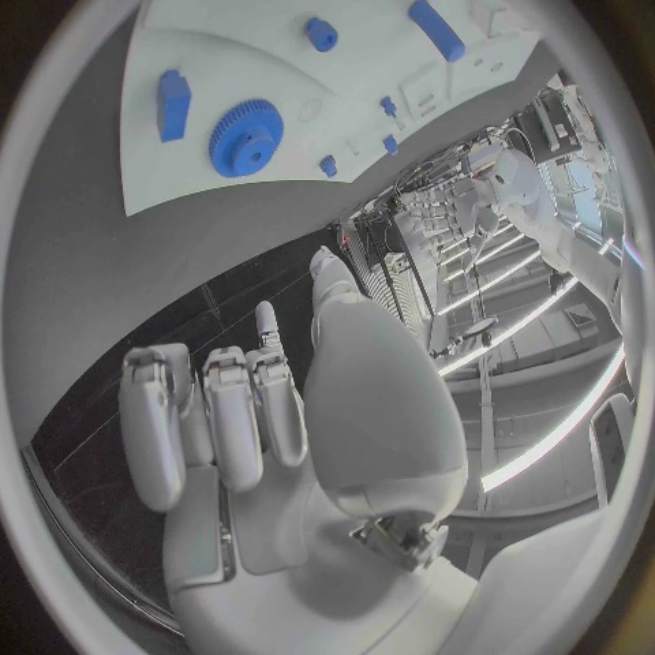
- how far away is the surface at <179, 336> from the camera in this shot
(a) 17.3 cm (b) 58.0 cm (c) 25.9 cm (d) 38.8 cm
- b
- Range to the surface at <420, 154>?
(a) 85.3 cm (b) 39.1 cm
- b
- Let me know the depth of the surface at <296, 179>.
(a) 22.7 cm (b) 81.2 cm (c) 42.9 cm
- a
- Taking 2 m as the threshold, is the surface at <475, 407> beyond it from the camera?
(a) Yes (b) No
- a
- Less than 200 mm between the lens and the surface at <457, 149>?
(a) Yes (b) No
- b
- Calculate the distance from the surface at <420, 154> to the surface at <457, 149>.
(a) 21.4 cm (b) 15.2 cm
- a
